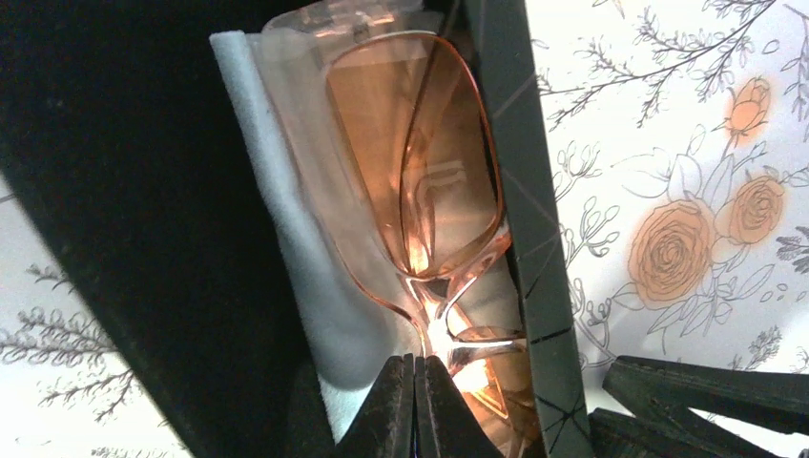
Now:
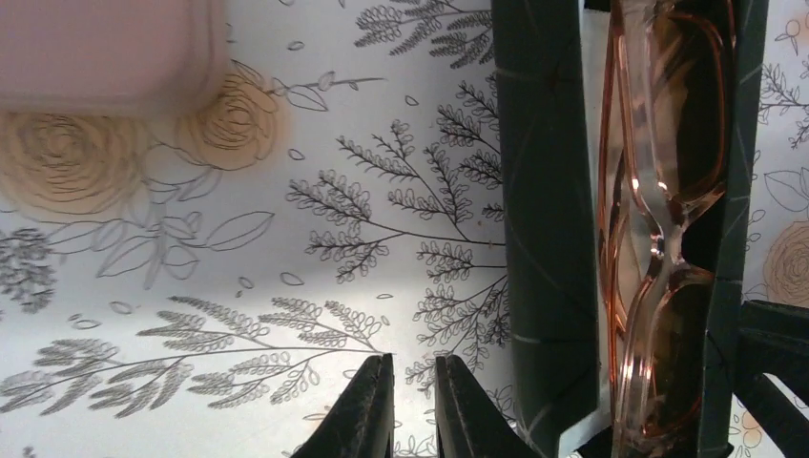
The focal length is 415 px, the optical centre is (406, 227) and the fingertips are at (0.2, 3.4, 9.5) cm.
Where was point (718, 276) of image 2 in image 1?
[532, 339]
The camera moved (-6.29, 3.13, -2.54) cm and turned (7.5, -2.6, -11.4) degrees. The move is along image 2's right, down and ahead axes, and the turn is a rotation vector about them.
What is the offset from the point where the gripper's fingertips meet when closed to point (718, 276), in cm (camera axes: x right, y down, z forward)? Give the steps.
In image 1: (532, 339)
Lens distortion: small
With the camera's turn undone = (532, 339) rotated by (-7.5, 2.6, 11.4) degrees = (528, 428)
Shift in x = 528 - 718 = -190 px
Pixels from centre = 528 - 406 = 122 px
Depth = (focal length * move right - pixels from centre * move ahead) / shift = (415 * (-6.29) - 122 * (-2.54)) / (-190) = (-2610.35 - (-309.88)) / (-190) = -2300.47 / (-190) = 12.1 cm
Right of the camera: about 9.3 cm
Down from the camera: about 1.4 cm
From the fingertips = (right, down, depth) - fingertips = (9.3, 1.4, 12.1) - (0.2, 3.4, 9.5) = (9.1, -2.0, 2.6) cm
Between the fingers? no
